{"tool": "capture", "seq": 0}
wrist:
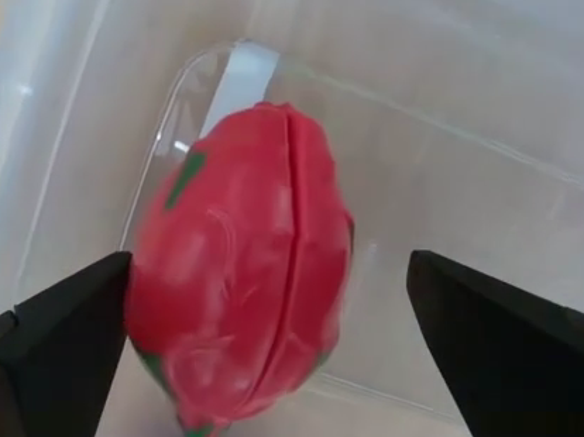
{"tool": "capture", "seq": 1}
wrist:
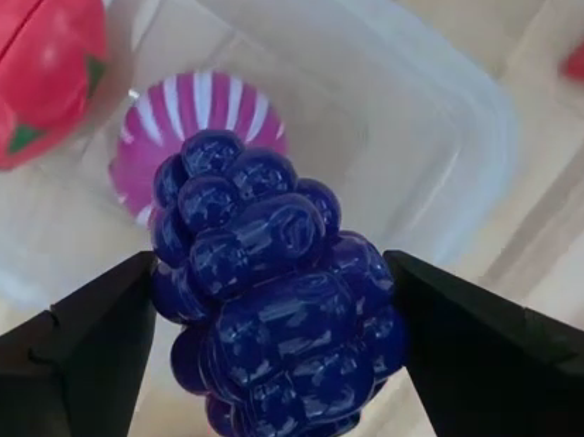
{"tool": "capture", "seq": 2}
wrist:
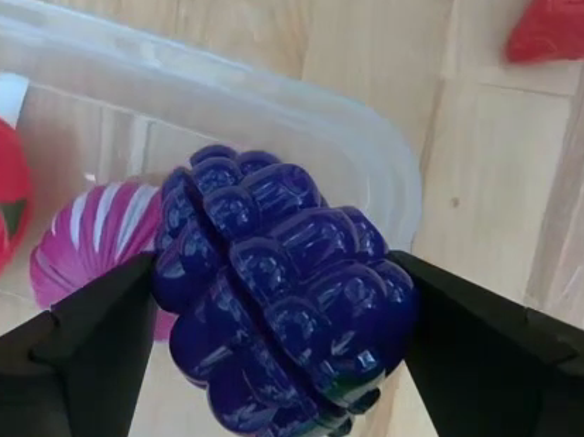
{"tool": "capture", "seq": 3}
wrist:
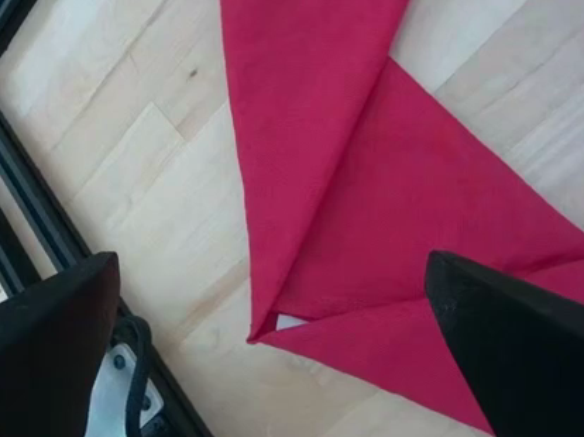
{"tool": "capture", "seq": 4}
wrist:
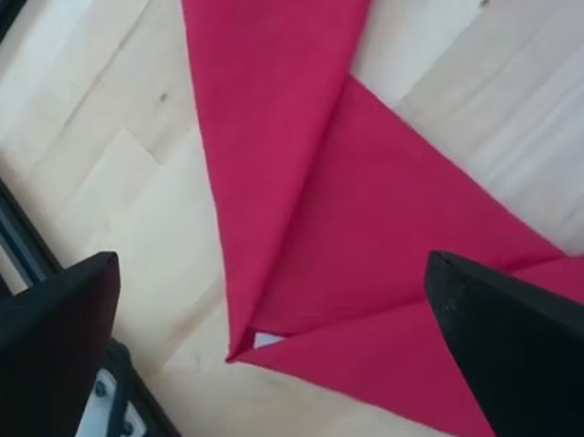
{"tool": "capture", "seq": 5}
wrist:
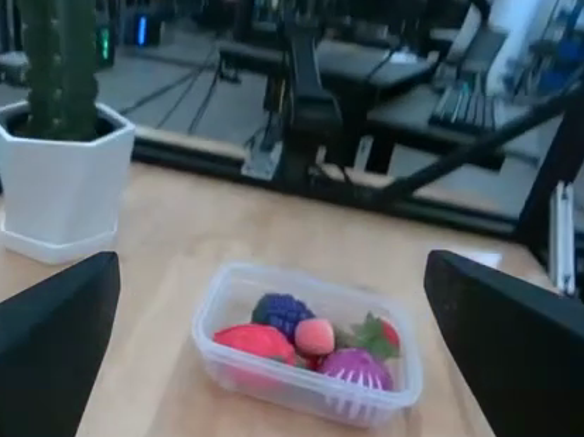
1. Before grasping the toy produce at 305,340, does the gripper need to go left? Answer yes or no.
No.
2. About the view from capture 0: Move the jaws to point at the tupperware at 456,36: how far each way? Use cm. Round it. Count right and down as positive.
5, -5
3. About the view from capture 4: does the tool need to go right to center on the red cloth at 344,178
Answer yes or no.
Yes.
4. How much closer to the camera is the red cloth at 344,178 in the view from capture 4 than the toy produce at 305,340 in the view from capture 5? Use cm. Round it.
11
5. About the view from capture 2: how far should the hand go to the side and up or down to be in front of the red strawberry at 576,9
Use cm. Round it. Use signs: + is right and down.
9, -6
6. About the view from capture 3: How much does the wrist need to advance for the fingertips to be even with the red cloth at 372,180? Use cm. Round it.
14
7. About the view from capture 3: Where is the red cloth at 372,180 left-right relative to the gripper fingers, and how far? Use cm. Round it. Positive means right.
6
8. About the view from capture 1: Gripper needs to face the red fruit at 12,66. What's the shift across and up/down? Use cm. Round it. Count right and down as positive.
-7, -5
